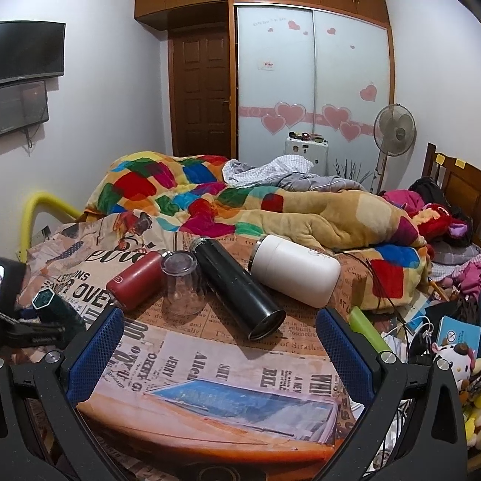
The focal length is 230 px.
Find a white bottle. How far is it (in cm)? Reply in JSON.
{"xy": [306, 274], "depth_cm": 31.1}
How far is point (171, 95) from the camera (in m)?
2.394
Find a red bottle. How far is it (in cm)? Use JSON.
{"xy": [137, 283], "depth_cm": 33.9}
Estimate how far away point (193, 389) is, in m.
0.249
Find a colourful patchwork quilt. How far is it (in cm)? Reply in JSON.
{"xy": [187, 194], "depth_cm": 93.9}
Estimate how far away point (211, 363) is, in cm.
28.0
